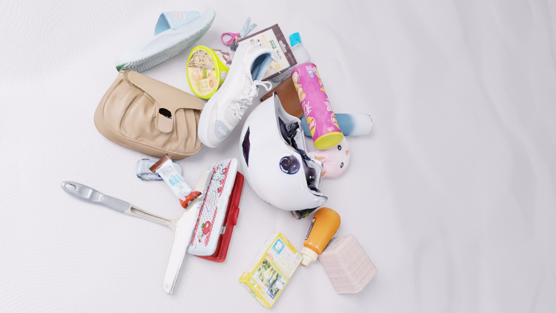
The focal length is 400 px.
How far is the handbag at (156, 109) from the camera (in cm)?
77.0
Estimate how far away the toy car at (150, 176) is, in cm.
78.4
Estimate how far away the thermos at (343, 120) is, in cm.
107.2
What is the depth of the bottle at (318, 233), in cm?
94.9
